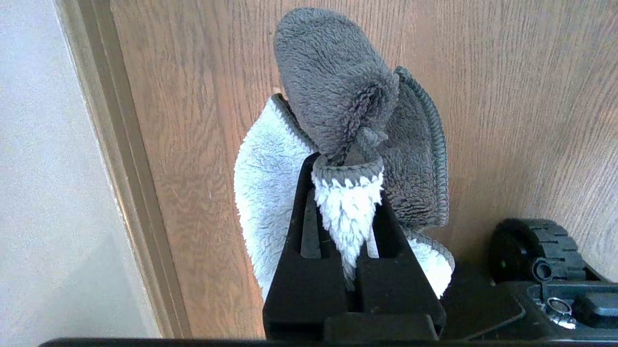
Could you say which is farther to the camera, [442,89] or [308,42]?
[442,89]

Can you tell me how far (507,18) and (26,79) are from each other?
54.2 cm

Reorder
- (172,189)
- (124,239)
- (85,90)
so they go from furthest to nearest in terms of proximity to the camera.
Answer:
(172,189) → (124,239) → (85,90)

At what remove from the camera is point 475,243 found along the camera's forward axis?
55.9 cm

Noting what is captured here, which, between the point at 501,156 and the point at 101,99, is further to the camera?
the point at 501,156

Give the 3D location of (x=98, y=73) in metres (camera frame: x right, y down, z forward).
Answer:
(-0.248, -0.126, 0.370)

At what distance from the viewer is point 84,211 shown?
378 millimetres

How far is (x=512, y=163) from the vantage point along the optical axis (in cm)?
48.9

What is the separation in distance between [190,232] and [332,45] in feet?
1.646

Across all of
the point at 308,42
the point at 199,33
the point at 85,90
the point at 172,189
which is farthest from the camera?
the point at 172,189

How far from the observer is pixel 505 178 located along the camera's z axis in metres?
0.501

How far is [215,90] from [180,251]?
0.301 metres

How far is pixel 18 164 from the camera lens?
11.50 inches

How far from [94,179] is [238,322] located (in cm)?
41.9

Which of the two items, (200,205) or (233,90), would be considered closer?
(233,90)

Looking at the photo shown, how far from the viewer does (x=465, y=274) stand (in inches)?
21.55

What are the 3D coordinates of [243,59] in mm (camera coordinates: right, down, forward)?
(-87, -161, 421)

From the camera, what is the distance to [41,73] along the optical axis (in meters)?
0.311

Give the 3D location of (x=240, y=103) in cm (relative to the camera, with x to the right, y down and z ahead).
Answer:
(-9.6, -10.8, 44.7)

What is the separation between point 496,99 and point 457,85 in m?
0.061

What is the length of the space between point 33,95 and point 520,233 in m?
0.630

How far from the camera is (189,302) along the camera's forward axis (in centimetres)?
62.8

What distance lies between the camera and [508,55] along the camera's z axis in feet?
1.374
